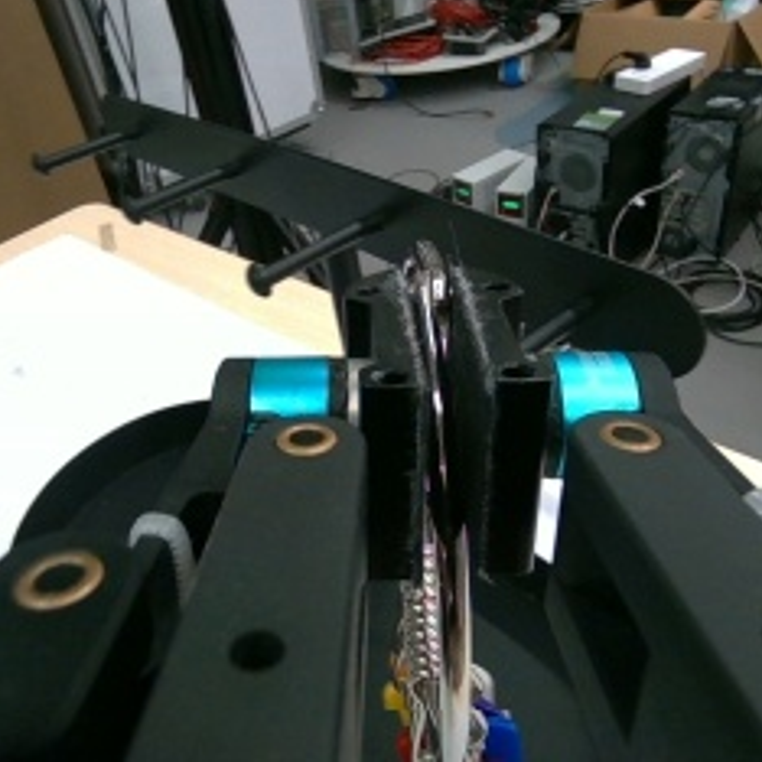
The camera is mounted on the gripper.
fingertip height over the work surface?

I'd estimate 7.6 in.

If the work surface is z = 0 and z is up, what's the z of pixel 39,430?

It's 0.0 in up.

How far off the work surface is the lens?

The camera is at 10.6 in.

